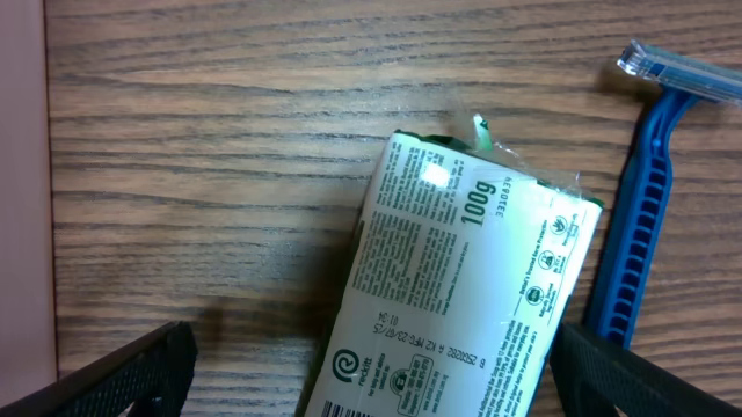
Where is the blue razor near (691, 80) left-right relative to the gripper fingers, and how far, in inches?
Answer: 4 inches to the right
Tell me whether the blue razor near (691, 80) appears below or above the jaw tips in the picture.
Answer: above
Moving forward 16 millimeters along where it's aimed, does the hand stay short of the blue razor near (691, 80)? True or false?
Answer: true
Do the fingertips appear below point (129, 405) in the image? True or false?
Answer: false
